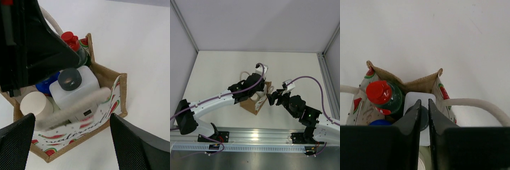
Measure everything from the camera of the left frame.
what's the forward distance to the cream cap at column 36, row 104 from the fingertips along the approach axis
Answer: 7.5 centimeters or so.
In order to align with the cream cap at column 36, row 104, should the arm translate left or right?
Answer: Left, that's it.
